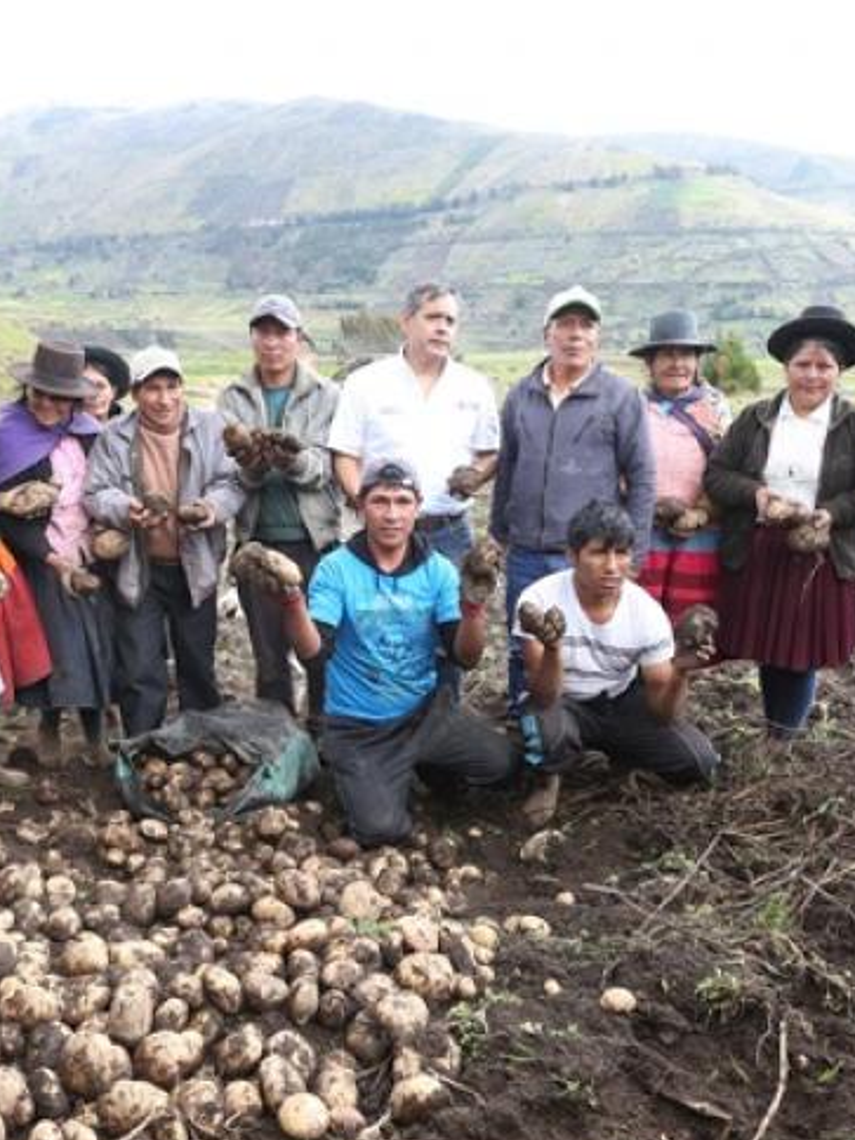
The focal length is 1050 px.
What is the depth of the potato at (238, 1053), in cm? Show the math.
Edge pixels: (240, 1023), (240, 1076)
Real span ≈ 14.0 cm
Apparent span = 1076 − 1023 = 53 px
Distance from the camera = focal length × real span / apparent span = 1050 × 14.0 / 53 = 277.4 cm
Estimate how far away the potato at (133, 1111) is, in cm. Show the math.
Edge pixels: (96, 1107), (169, 1107)
Real span ≈ 17.7 cm
Apparent span = 169 − 96 = 73 px
Distance from the camera = focal length × real span / apparent span = 1050 × 17.7 / 73 = 254.6 cm
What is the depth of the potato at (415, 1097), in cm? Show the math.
Edge pixels: (388, 1107), (448, 1086)
Real span ≈ 16.2 cm
Apparent span = √((448 − 388)² + (1107 − 1086)²) = 64 px
Distance from the camera = focal length × real span / apparent span = 1050 × 16.2 / 64 = 265.8 cm
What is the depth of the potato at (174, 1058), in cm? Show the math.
Edge pixels: (134, 1058), (202, 1058)
Real span ≈ 17.4 cm
Apparent span = 202 − 134 = 68 px
Distance from the camera = focal length × real span / apparent span = 1050 × 17.4 / 68 = 268.7 cm
